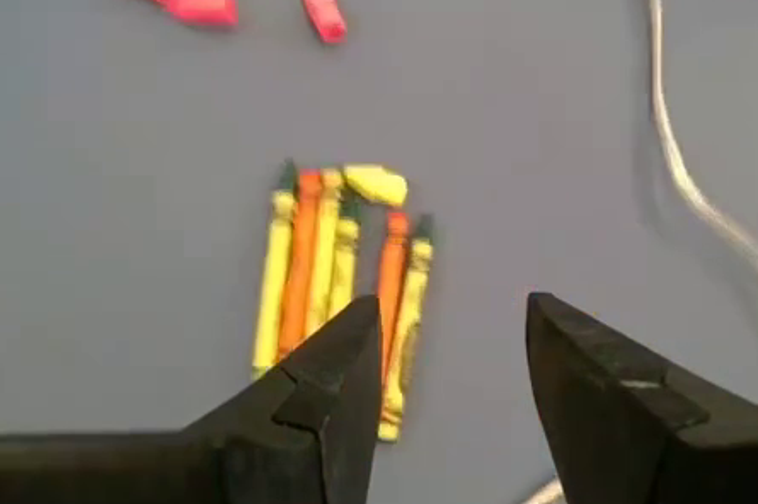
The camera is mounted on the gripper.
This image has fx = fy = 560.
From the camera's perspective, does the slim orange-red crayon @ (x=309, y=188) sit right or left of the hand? left
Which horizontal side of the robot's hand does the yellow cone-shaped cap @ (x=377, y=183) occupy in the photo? left
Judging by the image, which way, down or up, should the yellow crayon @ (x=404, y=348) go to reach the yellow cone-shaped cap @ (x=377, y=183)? up
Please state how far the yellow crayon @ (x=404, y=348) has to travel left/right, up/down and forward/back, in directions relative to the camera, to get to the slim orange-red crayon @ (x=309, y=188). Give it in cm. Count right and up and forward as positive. [-3.8, 6.4, -0.3]
